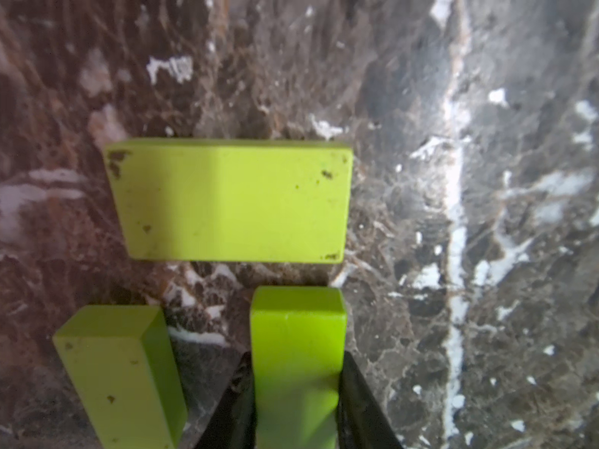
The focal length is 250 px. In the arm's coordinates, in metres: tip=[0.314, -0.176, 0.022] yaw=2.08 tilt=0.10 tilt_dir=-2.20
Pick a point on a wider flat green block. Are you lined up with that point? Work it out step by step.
Wider flat green block: pixel (229, 199)
Going straight down, the gripper lands at: (298, 364)
Offset right in the picture ≈ -0.017 m
Offset up in the picture ≈ 0.063 m
Picture right, in the arm's axes = (cos(yaw), sin(yaw)) = (cos(2.08), sin(2.08)) = (-0.487, 0.873)
Picture up, in the arm's axes = (-sin(yaw), cos(yaw)) = (-0.873, -0.487)
Move = offset right × picture right + offset up × picture up = -0.017 × (-0.487, 0.873) + 0.063 × (-0.873, -0.487) = (-0.047, -0.046) m
New position = tip + move = (0.314, -0.176) + (-0.047, -0.046) = (0.267, -0.222) m
Distance to move = √((-0.047)² + (-0.046)²) = 0.066 m
Lined up (within 0.02 m)? 0.066 ≥ 0.02, so no
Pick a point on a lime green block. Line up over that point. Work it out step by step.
Lime green block: pixel (296, 354)
Going straight down, the gripper lands at: (298, 364)
Offset right in the picture ≈ 0.000 m
Offset up in the picture ≈ 0.018 m
Picture right, in the arm's axes = (cos(yaw), sin(yaw)) = (cos(2.08), sin(2.08)) = (-0.487, 0.873)
Picture up, in the arm's axes = (-sin(yaw), cos(yaw)) = (-0.873, -0.487)
Move = offset right × picture right + offset up × picture up = 0.000 × (-0.487, 0.873) + 0.018 × (-0.873, -0.487) = (-0.016, -0.009) m
New position = tip + move = (0.314, -0.176) + (-0.016, -0.009) = (0.298, -0.185) m
Distance to move = √((-0.016)² + (-0.009)²) = 0.018 m
Already lined up (within 0.02 m)? 0.018 < 0.02, so yes
